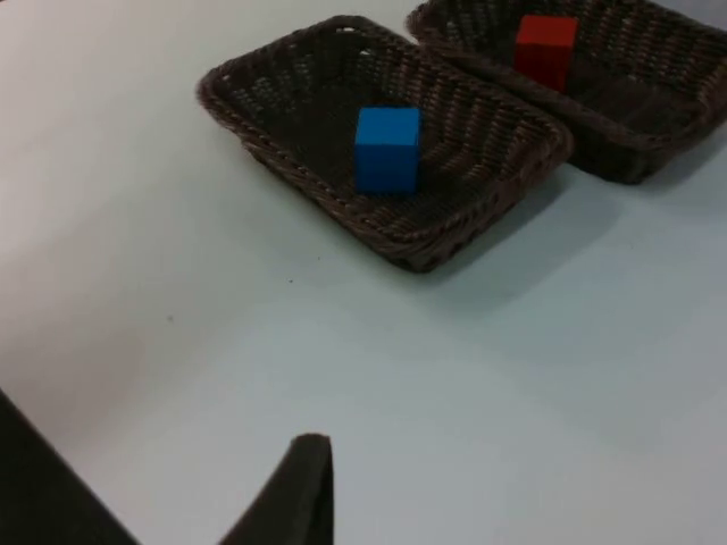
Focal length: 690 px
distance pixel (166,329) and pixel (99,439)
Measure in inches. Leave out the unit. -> 3.7
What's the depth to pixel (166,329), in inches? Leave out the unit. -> 19.9
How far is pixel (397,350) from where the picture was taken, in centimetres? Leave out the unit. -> 48.5
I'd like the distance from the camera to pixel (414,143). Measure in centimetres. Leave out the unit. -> 53.9
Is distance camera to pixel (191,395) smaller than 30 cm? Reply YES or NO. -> NO
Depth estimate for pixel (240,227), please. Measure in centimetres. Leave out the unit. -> 57.5
